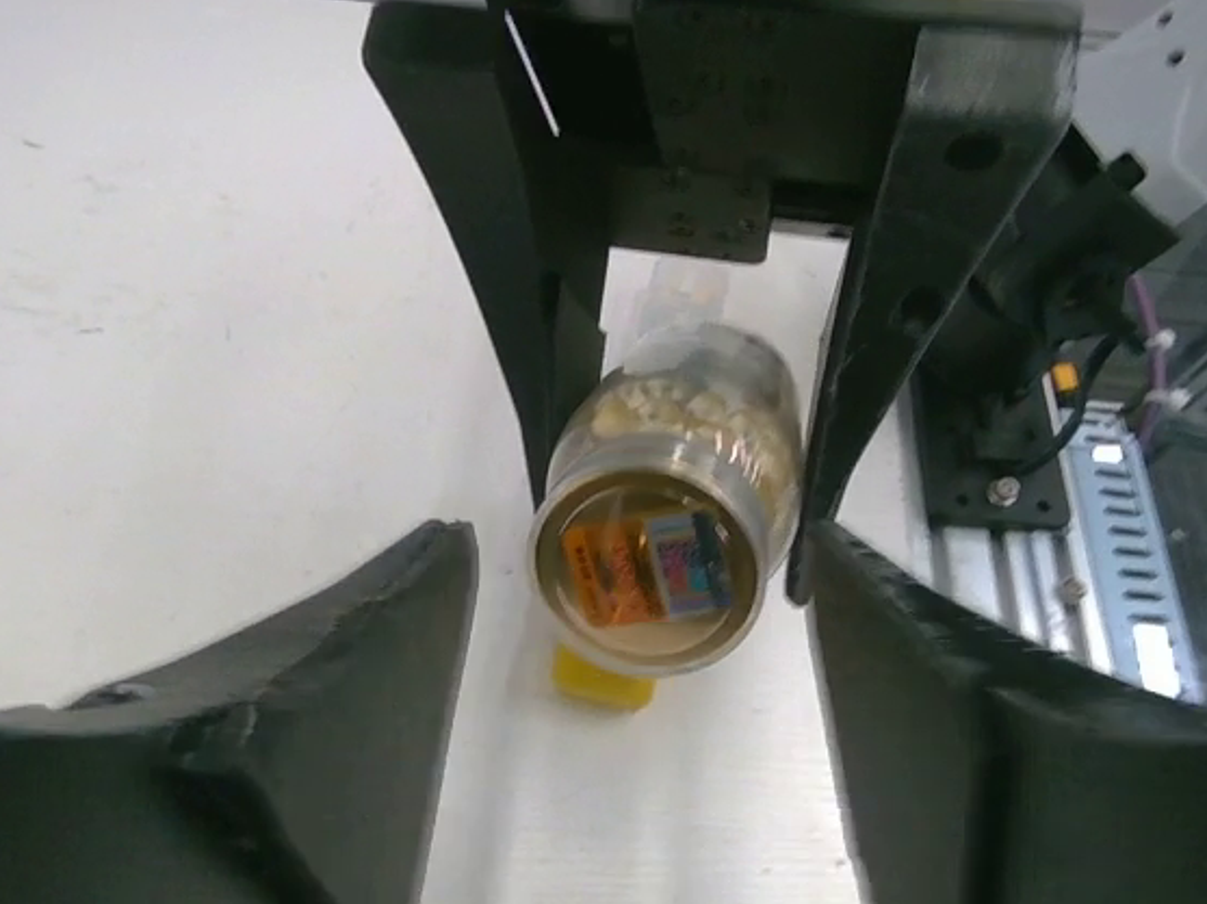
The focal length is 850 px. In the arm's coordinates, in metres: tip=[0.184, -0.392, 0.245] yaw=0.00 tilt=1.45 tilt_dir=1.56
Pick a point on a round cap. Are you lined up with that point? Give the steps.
Round cap: at (653, 562)
Where the gripper would land if lowered straight down: (636, 542)
Error right in the picture: about 0.003 m
Error up in the picture: about -0.008 m
Picture right, in the arm's axes = (cos(yaw), sin(yaw)) = (cos(0.00), sin(0.00)) = (1.000, 0.000)
Picture up, in the arm's axes = (-sin(yaw), cos(yaw)) = (0.000, 1.000)
Move = error right * picture right + error up * picture up = 0.003 * (1.000, 0.000) + (-0.008) * (0.000, 1.000) = (0.003, -0.008) m
New position = tip + move = (0.184, -0.392) + (0.003, -0.008) = (0.187, -0.400) m
Distance to move = sqrt(0.003^2 + (-0.008)^2) = 0.009 m
Lined up (within 0.02 m)? 0.009 < 0.02, so yes
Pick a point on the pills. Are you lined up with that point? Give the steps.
Pills: at (690, 399)
Where the gripper would land if lowered straight down: (636, 542)
Error right in the picture: about 0.009 m
Error up in the picture: about 0.025 m
Picture right, in the arm's axes = (cos(yaw), sin(yaw)) = (cos(0.00), sin(0.00)) = (1.000, 0.000)
Picture up, in the arm's axes = (-sin(yaw), cos(yaw)) = (0.000, 1.000)
Move = error right * picture right + error up * picture up = 0.009 * (1.000, 0.000) + 0.025 * (0.000, 1.000) = (0.009, 0.025) m
New position = tip + move = (0.184, -0.392) + (0.009, 0.025) = (0.193, -0.367) m
Distance to move = sqrt(0.009^2 + 0.025^2) = 0.027 m
Lined up (within 0.02 m)? 0.027 >= 0.02, so no
